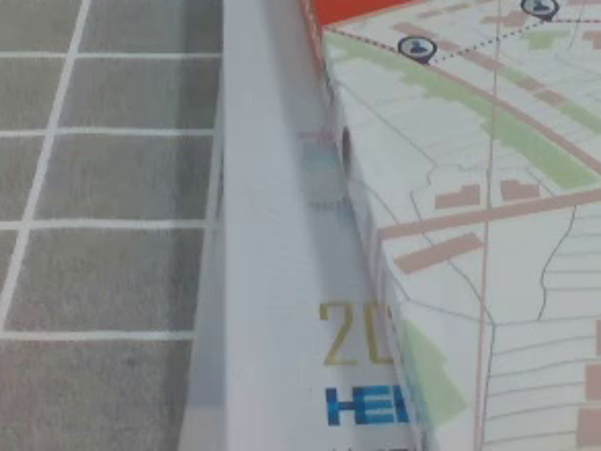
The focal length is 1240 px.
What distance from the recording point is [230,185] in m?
0.316

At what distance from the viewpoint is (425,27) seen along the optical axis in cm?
33.6

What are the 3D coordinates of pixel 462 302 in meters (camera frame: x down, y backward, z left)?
(0.016, -0.260, -0.034)

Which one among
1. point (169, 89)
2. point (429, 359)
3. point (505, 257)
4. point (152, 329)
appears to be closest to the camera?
point (429, 359)

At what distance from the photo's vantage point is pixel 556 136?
0.300 meters

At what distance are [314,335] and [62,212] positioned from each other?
0.093 metres

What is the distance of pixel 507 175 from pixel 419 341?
0.056 m

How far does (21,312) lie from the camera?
30.7 cm

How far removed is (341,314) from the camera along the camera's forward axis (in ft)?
0.921

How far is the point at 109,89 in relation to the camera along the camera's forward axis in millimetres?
376

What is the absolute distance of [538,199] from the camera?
11.13 inches

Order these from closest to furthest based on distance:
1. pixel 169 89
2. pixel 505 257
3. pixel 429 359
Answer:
pixel 429 359
pixel 505 257
pixel 169 89

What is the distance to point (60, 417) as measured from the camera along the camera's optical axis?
283 mm

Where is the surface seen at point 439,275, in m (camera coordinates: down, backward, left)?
(0.011, -0.266, -0.030)

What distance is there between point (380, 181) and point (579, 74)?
6.6cm

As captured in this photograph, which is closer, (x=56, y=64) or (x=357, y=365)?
(x=357, y=365)

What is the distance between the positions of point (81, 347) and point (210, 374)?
33 mm

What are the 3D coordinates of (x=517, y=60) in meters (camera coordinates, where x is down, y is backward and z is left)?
(-0.043, -0.324, -0.057)

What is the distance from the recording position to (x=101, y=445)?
277 mm

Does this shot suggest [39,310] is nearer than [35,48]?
Yes

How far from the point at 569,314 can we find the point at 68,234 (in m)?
0.137

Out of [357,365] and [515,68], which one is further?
[515,68]

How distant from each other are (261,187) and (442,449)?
10.3 centimetres
